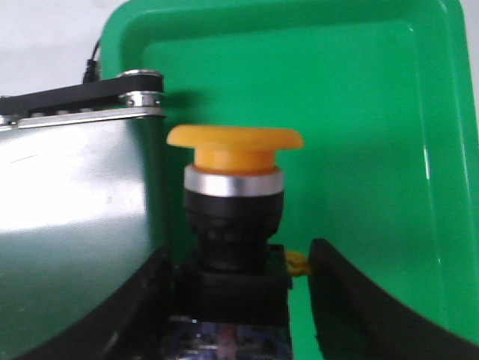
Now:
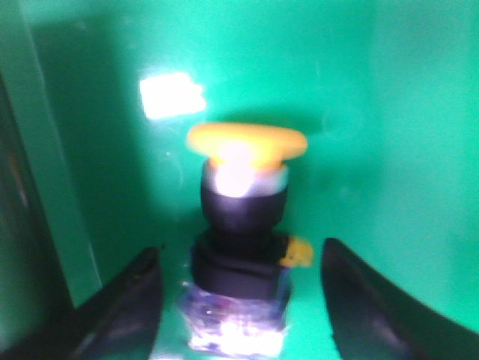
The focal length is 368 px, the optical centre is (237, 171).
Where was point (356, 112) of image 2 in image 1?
[299, 169]
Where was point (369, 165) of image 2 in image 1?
[306, 195]
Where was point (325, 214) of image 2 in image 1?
[286, 219]
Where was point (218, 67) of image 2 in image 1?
hidden
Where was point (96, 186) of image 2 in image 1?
[173, 200]
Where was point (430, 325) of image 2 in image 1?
on the gripper
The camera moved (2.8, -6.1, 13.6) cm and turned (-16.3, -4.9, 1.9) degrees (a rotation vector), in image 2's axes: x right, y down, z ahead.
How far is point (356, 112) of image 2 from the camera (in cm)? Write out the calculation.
Same point in image 1: (299, 169)
Lens distortion: small
Corrected for the turn = (299, 169) rotated by (16.3, 4.9, -1.9) degrees = (334, 57)
Disparity in y = 57 - 112 = -55 px
Pixels from centre = 57 - 171 = -114 px
Depth = (focal length * move down - pixels from centre * move ahead) / disparity = (368 * (-6.1) - (-114) * 13.6) / (-55) = (-2244.8 - (-1550.4)) / (-55) = -694.4 / (-55) = 12.6 cm
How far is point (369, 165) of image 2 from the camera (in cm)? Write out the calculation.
Same point in image 1: (306, 195)
Lens distortion: small
Corrected for the turn = (306, 195) rotated by (16.3, 4.9, -1.9) degrees = (340, 85)
Disparity in y = 85 - 165 = -80 px
Pixels from centre = 85 - 171 = -86 px
Depth = (focal length * move down - pixels from centre * move ahead) / disparity = (368 * (-6.1) - (-86) * 13.6) / (-80) = (-2244.8 - (-1169.6)) / (-80) = -1075.2 / (-80) = 13.4 cm
